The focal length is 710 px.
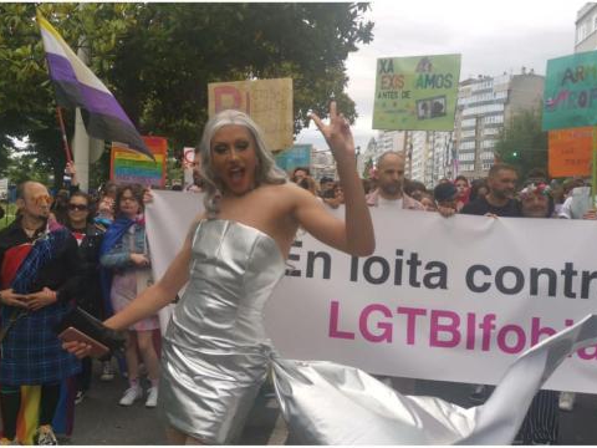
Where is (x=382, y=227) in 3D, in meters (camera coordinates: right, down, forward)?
(0.54, 0.02, 4.63)

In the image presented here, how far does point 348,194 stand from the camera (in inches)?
87.1

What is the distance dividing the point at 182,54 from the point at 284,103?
850 cm

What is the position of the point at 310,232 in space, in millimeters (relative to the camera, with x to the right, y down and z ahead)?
(40, 27, 2426)

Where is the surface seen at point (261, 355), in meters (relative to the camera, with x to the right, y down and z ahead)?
(-0.12, 0.44, 2.36)

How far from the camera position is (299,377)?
2.33 meters

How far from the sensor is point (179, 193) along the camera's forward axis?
4.96 metres

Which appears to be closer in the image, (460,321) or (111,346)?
(111,346)

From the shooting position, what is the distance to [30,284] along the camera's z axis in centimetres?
383

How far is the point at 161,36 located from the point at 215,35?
143 centimetres

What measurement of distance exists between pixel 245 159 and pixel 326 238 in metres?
0.40

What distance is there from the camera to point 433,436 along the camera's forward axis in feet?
7.36

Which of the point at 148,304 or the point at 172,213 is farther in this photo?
the point at 172,213

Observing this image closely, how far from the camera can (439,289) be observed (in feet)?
14.8

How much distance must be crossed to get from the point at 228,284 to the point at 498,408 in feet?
3.19

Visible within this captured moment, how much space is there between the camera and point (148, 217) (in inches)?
195

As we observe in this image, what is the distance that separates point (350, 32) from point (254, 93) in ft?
35.8

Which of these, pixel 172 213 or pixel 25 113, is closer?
pixel 172 213

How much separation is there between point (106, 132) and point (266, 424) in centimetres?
309

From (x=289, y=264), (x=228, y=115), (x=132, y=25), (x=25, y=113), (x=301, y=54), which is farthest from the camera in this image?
(x=25, y=113)

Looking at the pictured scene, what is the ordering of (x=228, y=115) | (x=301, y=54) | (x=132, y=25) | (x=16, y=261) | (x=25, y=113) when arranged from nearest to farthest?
(x=228, y=115) → (x=16, y=261) → (x=132, y=25) → (x=301, y=54) → (x=25, y=113)

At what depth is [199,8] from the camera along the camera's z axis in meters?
13.0

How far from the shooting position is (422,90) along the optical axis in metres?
6.72
